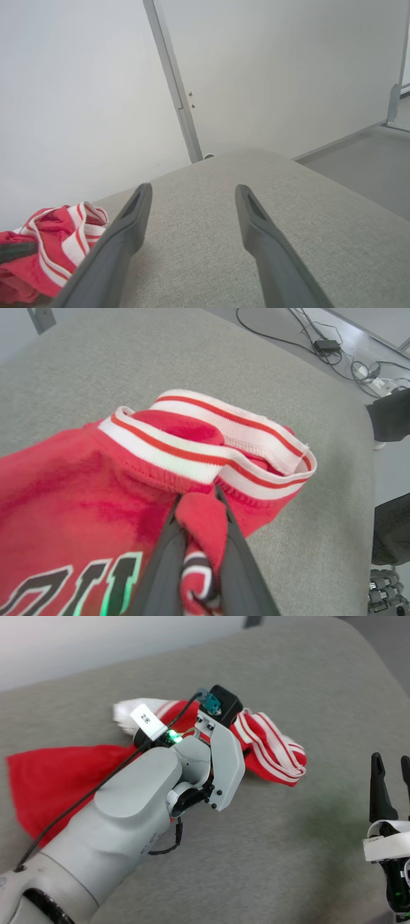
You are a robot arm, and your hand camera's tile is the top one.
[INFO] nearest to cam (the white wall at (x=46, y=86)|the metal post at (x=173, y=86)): the white wall
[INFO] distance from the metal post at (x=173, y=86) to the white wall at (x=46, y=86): 31.0 cm
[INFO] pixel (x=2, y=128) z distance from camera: 44.3 cm
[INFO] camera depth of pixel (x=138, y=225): 8.4 cm
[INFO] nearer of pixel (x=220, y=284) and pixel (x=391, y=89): pixel (x=220, y=284)
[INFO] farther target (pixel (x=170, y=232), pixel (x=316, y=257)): pixel (x=170, y=232)
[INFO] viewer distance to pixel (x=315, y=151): 90.1 cm
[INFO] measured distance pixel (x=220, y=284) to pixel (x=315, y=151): 82.6 cm
